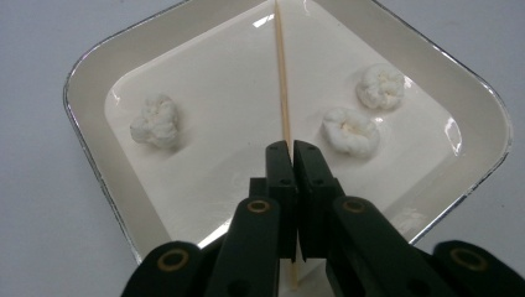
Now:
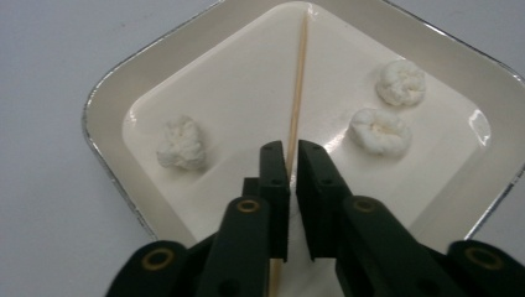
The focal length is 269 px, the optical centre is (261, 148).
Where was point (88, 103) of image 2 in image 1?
[72, 72]
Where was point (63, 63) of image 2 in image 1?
[57, 33]
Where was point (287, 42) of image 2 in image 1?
[277, 35]
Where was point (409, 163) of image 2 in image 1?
[376, 165]
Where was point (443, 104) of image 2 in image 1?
[420, 112]
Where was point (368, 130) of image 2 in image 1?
[337, 128]
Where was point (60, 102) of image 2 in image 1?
[49, 70]
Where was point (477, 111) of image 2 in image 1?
[451, 121]
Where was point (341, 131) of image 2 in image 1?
[314, 127]
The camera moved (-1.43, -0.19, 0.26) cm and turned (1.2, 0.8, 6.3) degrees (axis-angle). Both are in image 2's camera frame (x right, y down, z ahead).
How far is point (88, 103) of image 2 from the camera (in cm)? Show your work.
Same point in image 1: (72, 72)
Lens distortion: small
Without the rotation = (72, 72) rotated by (-1.2, -0.8, -6.3) degrees = (60, 99)
Shift in x = 60 - 88 = -28 px
Pixels from centre = 60 - 261 = -201 px
Depth = (focal length * move right - pixels from centre * move ahead) / shift = (269 * (-1.43) - (-201) * 0.26) / (-28) = (-384.67 - (-52.26)) / (-28) = -332.41 / (-28) = 11.9 cm
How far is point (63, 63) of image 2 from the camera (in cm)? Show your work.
Same point in image 1: (57, 33)
Lens distortion: small
Without the rotation = (57, 33) rotated by (-1.2, -0.8, -6.3) degrees = (41, 62)
Shift in x = 41 - 63 = -22 px
Pixels from centre = 41 - 261 = -220 px
Depth = (focal length * move right - pixels from centre * move ahead) / shift = (269 * (-1.43) - (-220) * 0.26) / (-22) = (-384.67 - (-57.2)) / (-22) = -327.47 / (-22) = 14.9 cm
